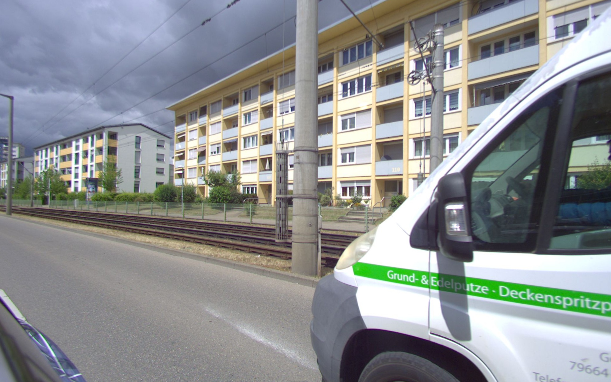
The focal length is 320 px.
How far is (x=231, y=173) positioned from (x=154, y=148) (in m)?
36.8

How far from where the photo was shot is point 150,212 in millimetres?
32071

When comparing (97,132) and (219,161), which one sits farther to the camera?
(97,132)

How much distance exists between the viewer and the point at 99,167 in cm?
5839

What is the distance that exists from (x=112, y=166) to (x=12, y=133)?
2491cm

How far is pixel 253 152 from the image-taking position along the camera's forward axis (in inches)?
1348

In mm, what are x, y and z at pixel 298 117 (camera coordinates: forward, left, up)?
(5939, 47, 1314)

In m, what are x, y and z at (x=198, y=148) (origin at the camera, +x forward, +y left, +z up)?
(43.10, 13.86, 5.50)

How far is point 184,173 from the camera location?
150ft

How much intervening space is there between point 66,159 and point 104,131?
24298 mm

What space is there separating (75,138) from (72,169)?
618 centimetres

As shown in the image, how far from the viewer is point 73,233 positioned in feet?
39.8

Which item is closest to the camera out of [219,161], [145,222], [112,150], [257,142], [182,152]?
[145,222]

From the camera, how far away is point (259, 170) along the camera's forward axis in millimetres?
33177

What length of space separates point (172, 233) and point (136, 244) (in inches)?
126

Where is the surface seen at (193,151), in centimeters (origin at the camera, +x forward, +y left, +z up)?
(4488, 1524, 533)

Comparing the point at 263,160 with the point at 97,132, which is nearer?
the point at 263,160

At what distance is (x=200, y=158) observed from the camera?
4241 centimetres

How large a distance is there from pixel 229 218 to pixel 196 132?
25.6 m

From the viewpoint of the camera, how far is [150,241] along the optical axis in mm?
9881

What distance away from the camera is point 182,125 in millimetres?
46868

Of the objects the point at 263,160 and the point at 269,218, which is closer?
the point at 269,218

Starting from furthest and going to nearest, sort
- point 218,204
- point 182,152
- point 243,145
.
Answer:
point 182,152, point 243,145, point 218,204
